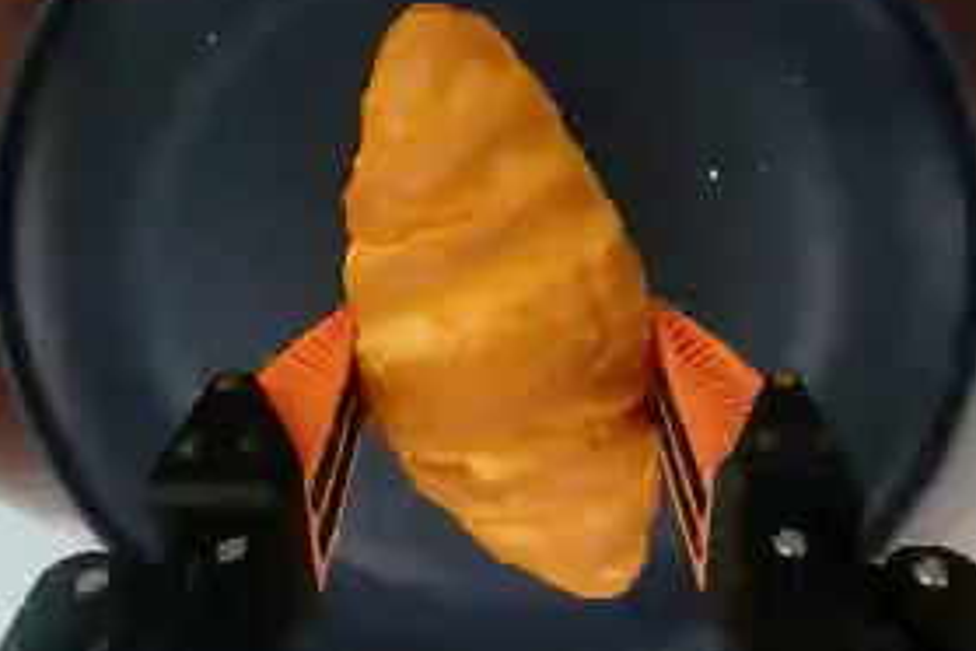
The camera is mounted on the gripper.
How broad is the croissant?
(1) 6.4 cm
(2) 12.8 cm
1
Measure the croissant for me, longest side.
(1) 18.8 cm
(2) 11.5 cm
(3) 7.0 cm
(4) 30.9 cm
2
